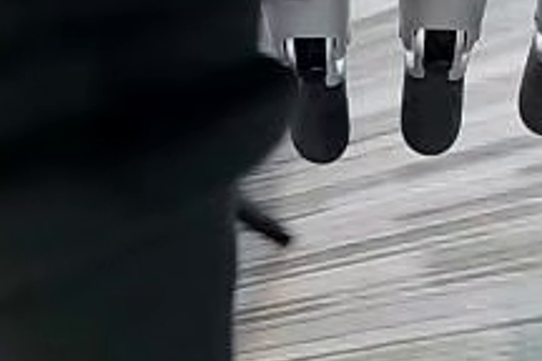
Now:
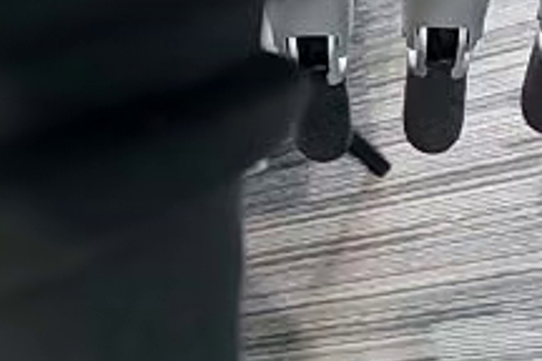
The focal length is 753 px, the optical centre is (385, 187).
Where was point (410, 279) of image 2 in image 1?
[313, 347]
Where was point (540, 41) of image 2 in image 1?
on the gripper
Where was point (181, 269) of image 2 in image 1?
on the gripper
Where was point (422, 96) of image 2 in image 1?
on the gripper
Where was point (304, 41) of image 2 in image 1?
on the gripper
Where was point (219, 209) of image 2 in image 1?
on the gripper
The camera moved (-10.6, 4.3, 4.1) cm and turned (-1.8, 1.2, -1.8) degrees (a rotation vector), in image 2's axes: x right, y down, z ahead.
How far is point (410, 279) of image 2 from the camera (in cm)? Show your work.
Match in image 1: (313, 347)
Lens distortion: small
Corrected for the turn = (313, 347) rotated by (1.8, -1.2, 1.8) degrees = (293, 320)
Parallax in x = 293 - 410 = -117 px
Pixels from centre = 293 - 385 = -92 px
Depth = (focal length * move right - pixels from centre * move ahead) / parallax = (753 * (-10.6) - (-92) * 4.1) / (-117) = (-7981.8 - (-377.2)) / (-117) = -7604.6 / (-117) = 65.0 cm
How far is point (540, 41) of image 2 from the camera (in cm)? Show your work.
Match in image 1: it moves with the camera, so can't triangulate
Depth ~ 15.0 cm
